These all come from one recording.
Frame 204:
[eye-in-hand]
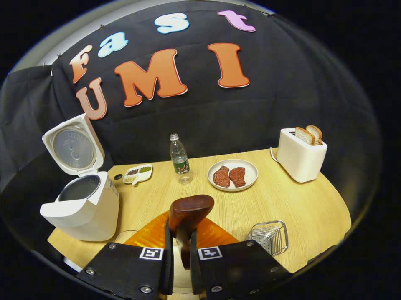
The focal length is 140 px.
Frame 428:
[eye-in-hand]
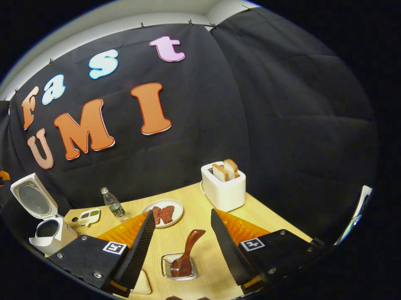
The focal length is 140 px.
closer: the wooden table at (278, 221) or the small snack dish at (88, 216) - The wooden table
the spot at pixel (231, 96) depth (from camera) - 779 mm
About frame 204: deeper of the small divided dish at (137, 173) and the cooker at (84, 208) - The small divided dish
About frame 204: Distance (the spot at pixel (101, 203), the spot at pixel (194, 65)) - 728 mm
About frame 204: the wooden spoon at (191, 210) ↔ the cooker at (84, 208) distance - 288 mm
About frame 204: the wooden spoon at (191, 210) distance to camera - 78 mm
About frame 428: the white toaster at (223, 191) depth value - 437 mm
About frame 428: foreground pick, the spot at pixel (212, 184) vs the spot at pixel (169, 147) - The spot at pixel (212, 184)
